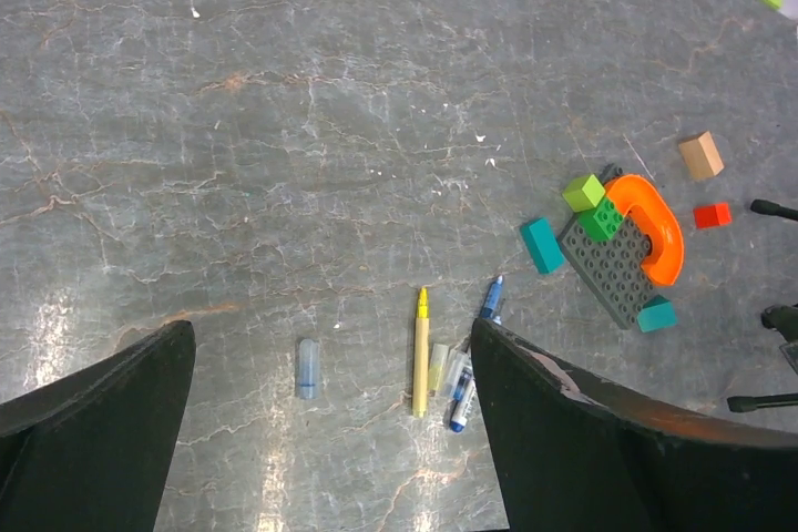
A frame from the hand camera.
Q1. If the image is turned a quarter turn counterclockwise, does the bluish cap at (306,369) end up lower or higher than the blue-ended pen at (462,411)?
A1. Lower.

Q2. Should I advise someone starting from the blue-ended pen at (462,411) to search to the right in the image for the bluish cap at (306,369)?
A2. No.

